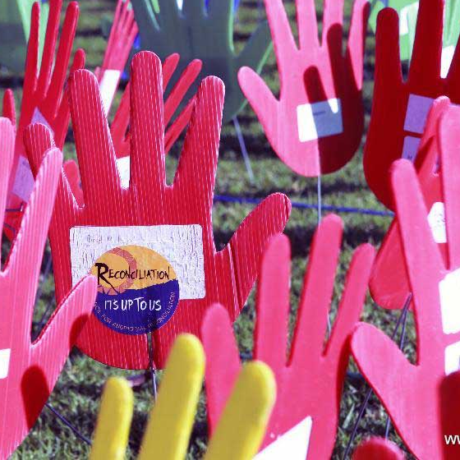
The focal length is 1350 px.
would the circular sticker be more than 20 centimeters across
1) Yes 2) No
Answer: 2
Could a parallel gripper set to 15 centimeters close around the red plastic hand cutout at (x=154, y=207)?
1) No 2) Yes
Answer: 1
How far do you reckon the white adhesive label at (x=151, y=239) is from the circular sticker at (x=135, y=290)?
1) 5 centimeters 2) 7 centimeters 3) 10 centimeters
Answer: 1
